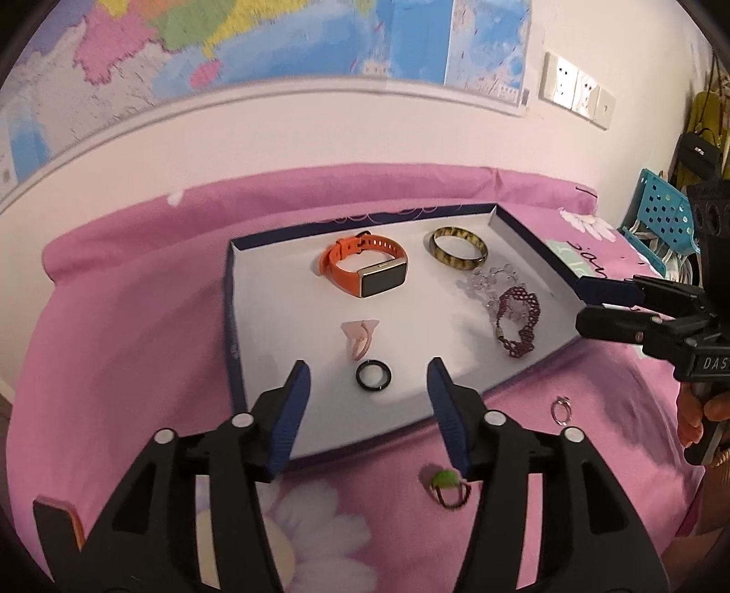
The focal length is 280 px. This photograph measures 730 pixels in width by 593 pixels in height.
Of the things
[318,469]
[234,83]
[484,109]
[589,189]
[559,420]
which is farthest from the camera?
[589,189]

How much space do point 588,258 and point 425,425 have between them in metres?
0.33

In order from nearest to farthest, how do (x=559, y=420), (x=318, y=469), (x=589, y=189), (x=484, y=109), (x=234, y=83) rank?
(x=318, y=469)
(x=559, y=420)
(x=234, y=83)
(x=484, y=109)
(x=589, y=189)

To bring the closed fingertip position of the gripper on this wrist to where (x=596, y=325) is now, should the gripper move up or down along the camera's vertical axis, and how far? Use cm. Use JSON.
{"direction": "up", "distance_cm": 1.8}

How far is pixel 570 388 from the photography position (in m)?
0.17

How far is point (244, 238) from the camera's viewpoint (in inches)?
8.78

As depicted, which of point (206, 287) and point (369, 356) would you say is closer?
point (369, 356)

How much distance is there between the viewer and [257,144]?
0.27 metres

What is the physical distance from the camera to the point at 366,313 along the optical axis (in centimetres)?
20.9

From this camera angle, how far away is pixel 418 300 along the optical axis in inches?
8.74

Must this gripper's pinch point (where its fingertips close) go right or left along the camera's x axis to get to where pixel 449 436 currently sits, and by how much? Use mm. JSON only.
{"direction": "right", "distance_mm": 28}

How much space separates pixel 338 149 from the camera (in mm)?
302

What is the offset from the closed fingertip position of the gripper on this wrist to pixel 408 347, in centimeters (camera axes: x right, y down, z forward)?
(2.8, 0.2, 6.0)

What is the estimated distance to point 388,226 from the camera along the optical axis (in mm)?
270

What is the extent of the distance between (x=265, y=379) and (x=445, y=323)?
5.37 inches

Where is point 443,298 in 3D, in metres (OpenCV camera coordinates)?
(0.062, 0.003, 0.226)

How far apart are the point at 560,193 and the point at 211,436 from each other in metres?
0.59

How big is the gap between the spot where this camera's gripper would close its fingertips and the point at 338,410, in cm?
4.5

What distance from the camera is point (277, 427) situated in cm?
7.5

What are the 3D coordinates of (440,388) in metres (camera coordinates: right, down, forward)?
(0.027, 0.036, 0.100)

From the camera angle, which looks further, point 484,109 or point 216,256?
point 484,109

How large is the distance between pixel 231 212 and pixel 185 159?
92 millimetres

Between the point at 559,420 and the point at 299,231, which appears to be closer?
the point at 559,420

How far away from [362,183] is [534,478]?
334 mm

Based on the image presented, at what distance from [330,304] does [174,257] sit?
0.549 feet

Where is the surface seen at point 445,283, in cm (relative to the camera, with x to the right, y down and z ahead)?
(6.8, -1.0, 23.9)

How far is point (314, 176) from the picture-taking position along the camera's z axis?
0.988ft
